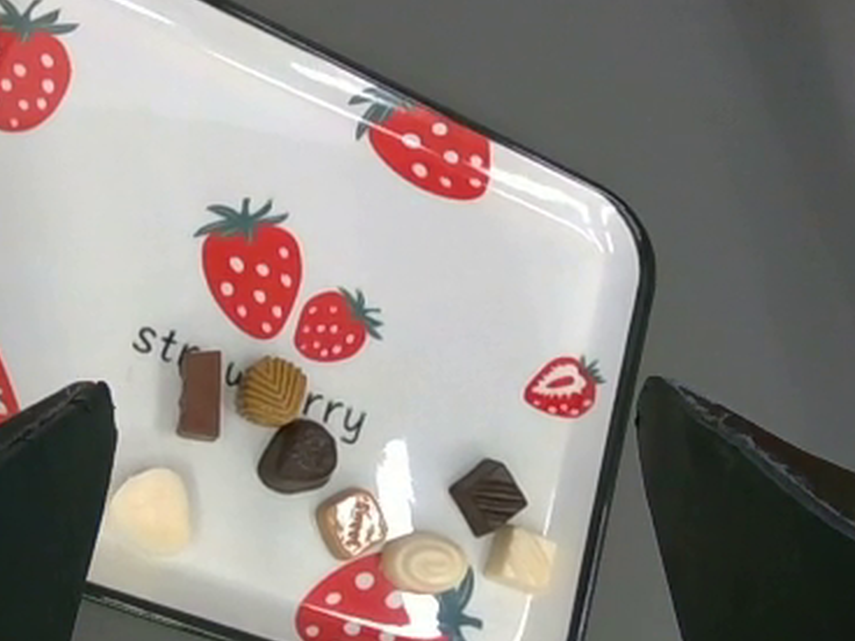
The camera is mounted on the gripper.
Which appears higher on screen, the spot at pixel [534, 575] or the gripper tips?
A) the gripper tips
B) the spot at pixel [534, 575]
A)
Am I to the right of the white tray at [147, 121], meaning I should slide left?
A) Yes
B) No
A)
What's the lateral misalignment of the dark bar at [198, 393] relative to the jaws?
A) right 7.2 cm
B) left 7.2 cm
B)
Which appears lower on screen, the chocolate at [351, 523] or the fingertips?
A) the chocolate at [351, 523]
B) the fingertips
A)
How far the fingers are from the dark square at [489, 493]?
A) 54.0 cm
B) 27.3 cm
B)
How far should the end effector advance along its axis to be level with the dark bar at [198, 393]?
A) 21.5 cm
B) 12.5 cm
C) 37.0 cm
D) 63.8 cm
B)
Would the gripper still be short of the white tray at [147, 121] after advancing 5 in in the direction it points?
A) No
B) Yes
B)
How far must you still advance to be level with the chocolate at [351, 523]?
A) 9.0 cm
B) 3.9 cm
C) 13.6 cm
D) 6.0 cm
A)
